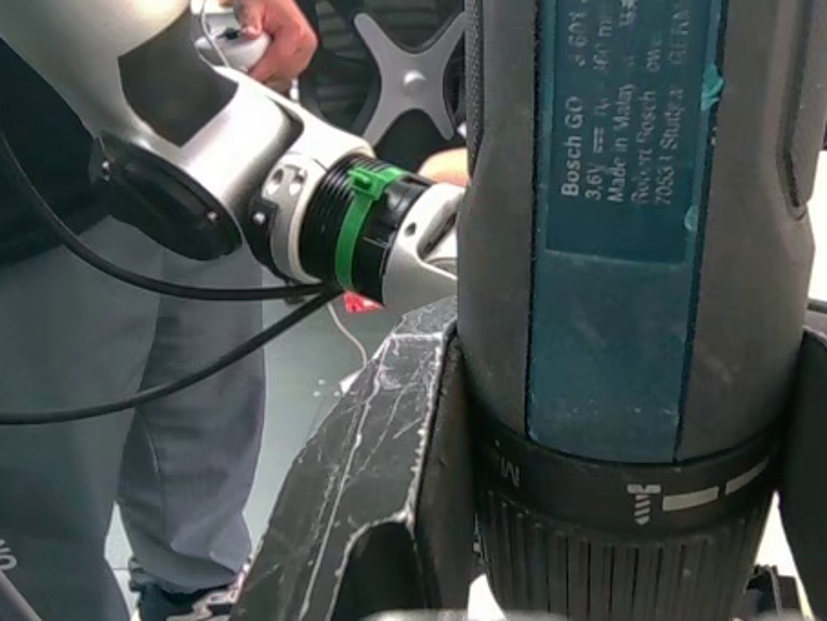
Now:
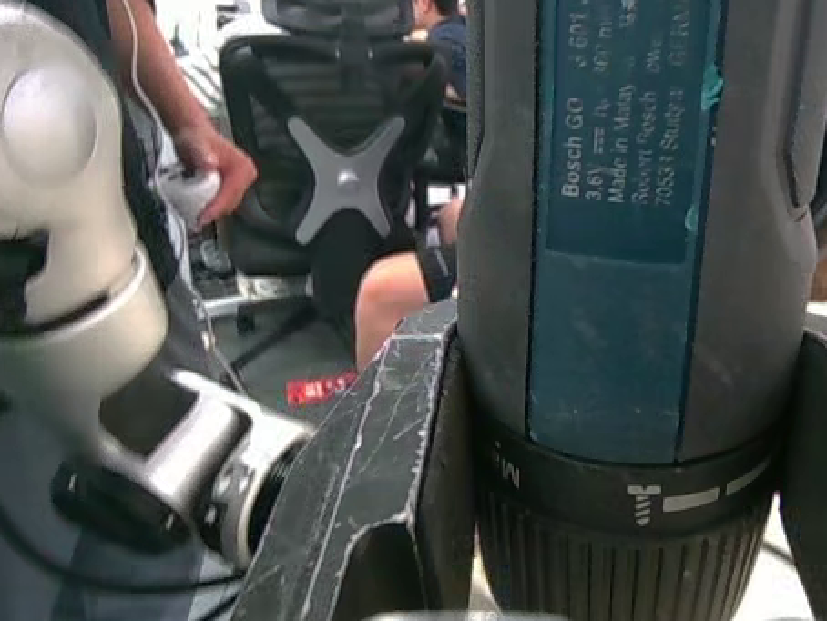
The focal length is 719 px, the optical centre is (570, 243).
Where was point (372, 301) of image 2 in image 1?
hidden
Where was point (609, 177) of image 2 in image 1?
moved
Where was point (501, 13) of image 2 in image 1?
on the gripper
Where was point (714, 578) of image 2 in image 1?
on the gripper
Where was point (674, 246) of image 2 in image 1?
moved
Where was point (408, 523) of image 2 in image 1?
on the gripper
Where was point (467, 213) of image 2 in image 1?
on the gripper
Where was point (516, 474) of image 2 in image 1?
on the gripper
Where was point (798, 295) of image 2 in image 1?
on the gripper
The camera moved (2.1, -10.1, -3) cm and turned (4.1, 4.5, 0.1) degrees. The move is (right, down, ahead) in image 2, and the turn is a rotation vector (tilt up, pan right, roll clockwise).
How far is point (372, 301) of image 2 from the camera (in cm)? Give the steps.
Match in image 1: hidden, so can't triangulate
Estimated depth ≈ 130.5 cm
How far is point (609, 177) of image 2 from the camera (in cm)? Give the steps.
Match in image 1: it moved, so can't triangulate
Estimated depth ≈ 6.4 cm
